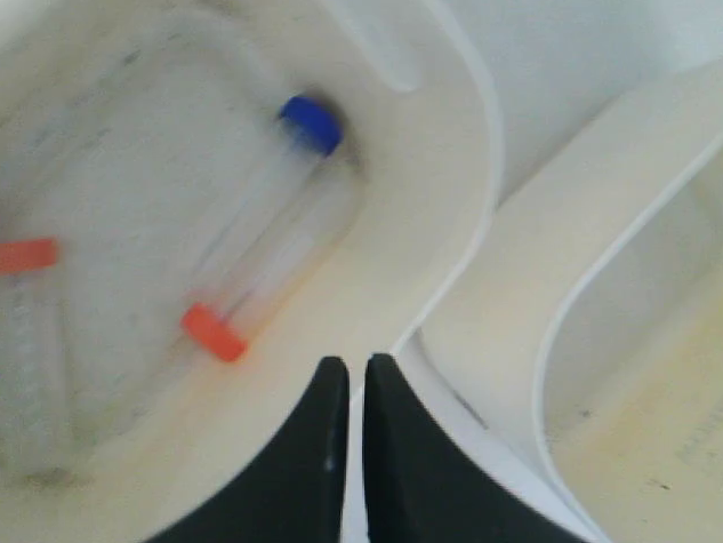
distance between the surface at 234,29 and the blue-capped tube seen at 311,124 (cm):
6.2
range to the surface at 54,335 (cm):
28.2
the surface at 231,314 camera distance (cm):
30.5
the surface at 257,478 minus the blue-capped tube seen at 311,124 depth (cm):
-22.4
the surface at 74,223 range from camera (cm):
27.9
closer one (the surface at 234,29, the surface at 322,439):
surface at 322,439
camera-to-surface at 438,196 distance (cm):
22.1
